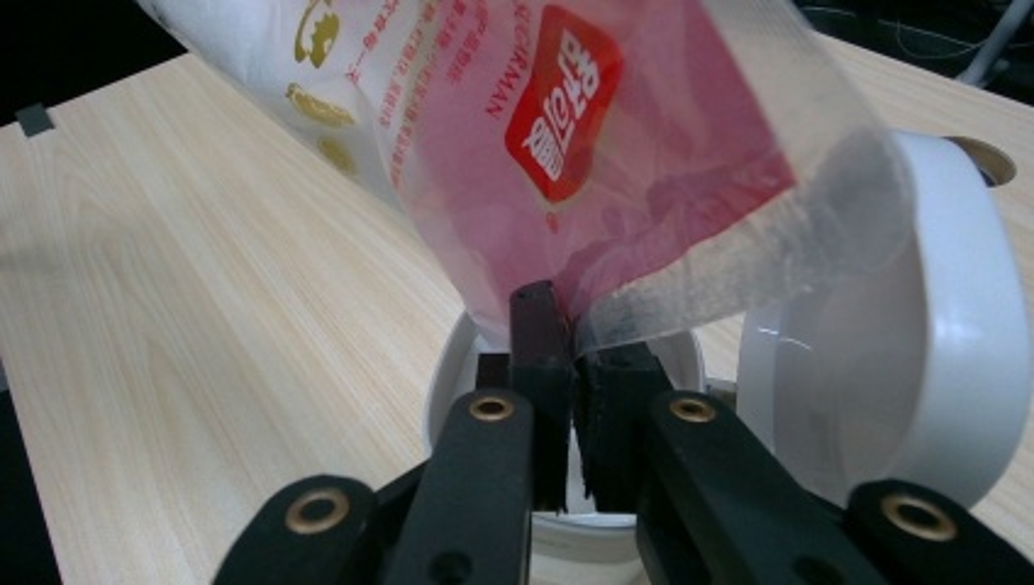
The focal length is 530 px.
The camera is 23.8 centimeters above the table.
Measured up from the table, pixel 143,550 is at 0.0 centimeters.
